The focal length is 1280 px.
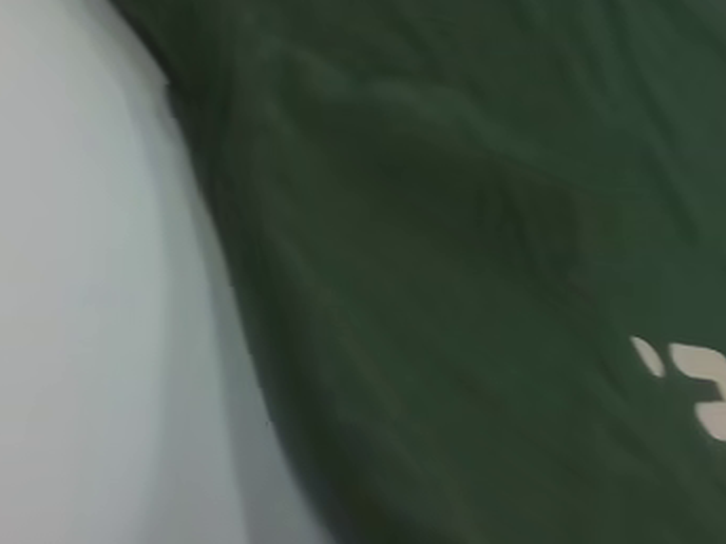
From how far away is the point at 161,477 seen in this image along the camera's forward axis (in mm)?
238

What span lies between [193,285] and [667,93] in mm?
280

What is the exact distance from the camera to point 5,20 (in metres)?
0.288

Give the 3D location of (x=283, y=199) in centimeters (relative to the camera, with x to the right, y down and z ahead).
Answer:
(-1.8, -1.7, 30.0)

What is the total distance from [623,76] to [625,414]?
183 millimetres

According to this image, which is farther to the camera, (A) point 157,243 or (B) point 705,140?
(B) point 705,140

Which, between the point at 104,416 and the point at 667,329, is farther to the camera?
the point at 667,329

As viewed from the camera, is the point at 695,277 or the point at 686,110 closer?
the point at 695,277

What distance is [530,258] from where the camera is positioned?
13.98 inches

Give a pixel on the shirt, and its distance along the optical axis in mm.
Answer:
(492, 171), 367 mm

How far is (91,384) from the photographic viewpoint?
241 millimetres

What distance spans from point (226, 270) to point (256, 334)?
0.74 inches

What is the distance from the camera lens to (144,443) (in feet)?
0.787

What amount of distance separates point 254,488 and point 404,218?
9.9 centimetres

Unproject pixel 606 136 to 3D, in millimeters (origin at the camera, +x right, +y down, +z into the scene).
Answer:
(84, -47, 437)

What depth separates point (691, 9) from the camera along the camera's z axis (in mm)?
569

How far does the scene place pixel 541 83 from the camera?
1.412 feet

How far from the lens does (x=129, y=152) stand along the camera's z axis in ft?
0.939
